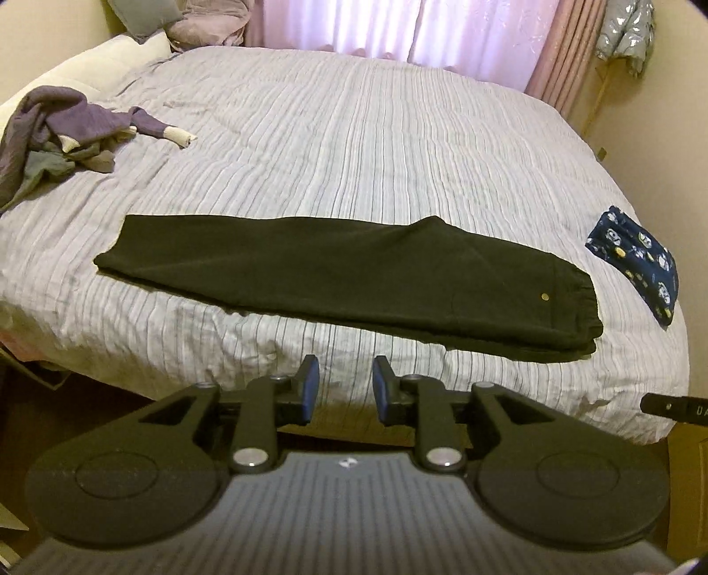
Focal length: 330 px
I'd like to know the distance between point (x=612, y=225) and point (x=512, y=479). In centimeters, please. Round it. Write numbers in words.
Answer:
eighty-seven centimetres
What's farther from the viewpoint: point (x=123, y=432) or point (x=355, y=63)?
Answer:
point (x=355, y=63)
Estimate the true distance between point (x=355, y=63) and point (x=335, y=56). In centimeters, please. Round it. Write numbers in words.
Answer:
twelve centimetres
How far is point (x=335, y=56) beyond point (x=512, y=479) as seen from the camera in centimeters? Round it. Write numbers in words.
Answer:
one hundred fifteen centimetres
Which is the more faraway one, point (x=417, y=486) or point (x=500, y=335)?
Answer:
point (x=500, y=335)
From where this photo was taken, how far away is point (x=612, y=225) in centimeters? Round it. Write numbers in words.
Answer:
sixty-two centimetres
